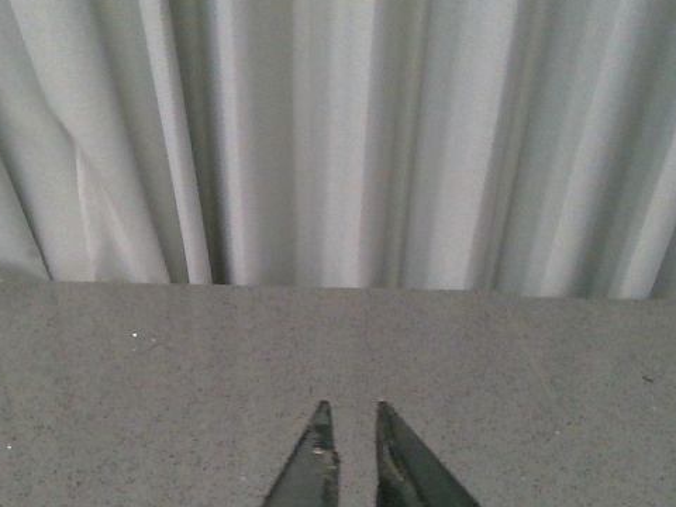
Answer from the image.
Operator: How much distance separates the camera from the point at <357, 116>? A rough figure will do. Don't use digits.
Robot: sixty-two centimetres
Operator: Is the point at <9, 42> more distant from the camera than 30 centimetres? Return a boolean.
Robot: true
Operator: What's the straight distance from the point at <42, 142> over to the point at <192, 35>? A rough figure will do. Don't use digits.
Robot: twenty-one centimetres
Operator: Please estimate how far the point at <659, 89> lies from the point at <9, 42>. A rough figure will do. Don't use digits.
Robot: sixty-eight centimetres
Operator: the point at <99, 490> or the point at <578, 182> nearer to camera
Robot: the point at <99, 490>
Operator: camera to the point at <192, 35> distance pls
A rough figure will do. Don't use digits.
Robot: fifty-nine centimetres
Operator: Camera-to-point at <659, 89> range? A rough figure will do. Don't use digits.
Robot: sixty-three centimetres
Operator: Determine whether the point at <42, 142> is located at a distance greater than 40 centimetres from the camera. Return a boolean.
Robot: true
